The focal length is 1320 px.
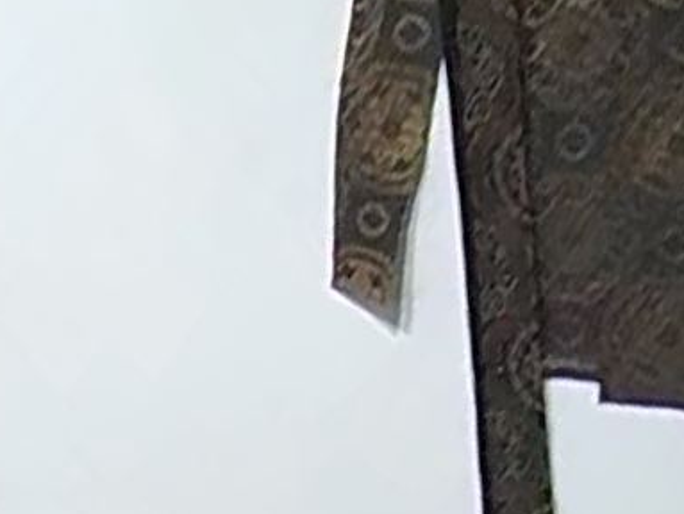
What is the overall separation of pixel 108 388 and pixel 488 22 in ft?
1.047

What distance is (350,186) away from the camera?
0.682 m

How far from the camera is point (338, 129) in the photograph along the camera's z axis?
680 millimetres

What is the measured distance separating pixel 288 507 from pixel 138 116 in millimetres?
242

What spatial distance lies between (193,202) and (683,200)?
0.275 m

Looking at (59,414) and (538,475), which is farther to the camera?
(59,414)

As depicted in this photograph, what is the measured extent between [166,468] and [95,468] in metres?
0.046

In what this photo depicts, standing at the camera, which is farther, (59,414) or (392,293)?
(59,414)

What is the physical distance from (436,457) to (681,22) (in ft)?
0.845

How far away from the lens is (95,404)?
0.788 meters

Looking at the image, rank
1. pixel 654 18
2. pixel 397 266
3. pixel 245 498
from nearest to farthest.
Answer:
pixel 654 18, pixel 397 266, pixel 245 498

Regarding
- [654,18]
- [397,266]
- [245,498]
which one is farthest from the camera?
[245,498]

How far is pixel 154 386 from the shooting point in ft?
2.546

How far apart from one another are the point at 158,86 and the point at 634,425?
12.91 inches

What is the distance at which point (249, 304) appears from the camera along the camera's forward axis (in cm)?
73.9

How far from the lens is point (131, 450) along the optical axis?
78.5 cm

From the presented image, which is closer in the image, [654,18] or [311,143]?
[654,18]

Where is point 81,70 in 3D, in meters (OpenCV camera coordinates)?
(-0.154, -0.110, 0.786)

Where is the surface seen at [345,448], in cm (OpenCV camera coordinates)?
(0.2, 10.7, 73.1)

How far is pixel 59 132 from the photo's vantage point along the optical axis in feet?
2.589

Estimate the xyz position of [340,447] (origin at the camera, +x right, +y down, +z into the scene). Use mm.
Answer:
(-1, 106, 734)

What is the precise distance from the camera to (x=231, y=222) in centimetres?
73.6

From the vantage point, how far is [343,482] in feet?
2.426
